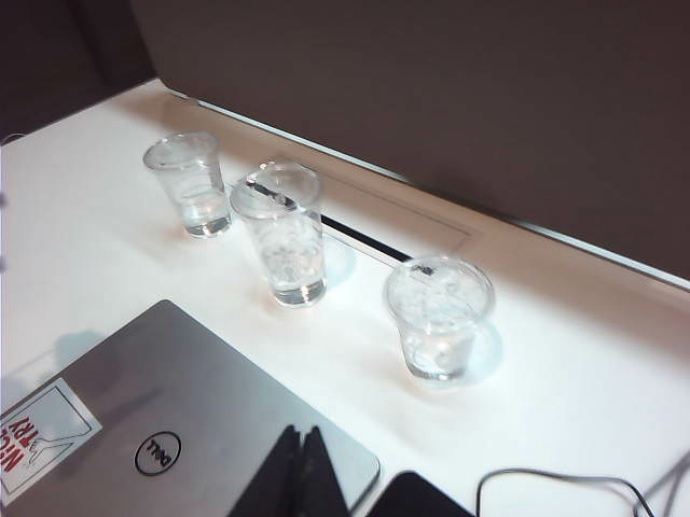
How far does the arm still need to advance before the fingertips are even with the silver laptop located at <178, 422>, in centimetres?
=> The approach depth from the fingertips to the silver laptop located at <178, 422> is about 24.1 centimetres.
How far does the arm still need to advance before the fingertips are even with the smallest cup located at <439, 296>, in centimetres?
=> The approach depth from the fingertips to the smallest cup located at <439, 296> is about 28.2 centimetres.
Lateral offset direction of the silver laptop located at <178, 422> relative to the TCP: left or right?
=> For alignment with the silver laptop located at <178, 422>, the direction of travel is left.
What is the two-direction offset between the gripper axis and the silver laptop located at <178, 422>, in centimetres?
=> The sideways and vertical offset from the gripper's axis to the silver laptop located at <178, 422> is 15.5 centimetres to the left and 28.5 centimetres down.
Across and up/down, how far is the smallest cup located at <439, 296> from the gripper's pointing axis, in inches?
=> The alignment correction needed for the smallest cup located at <439, 296> in the end effector's frame is 3.1 inches to the right and 6.6 inches down.
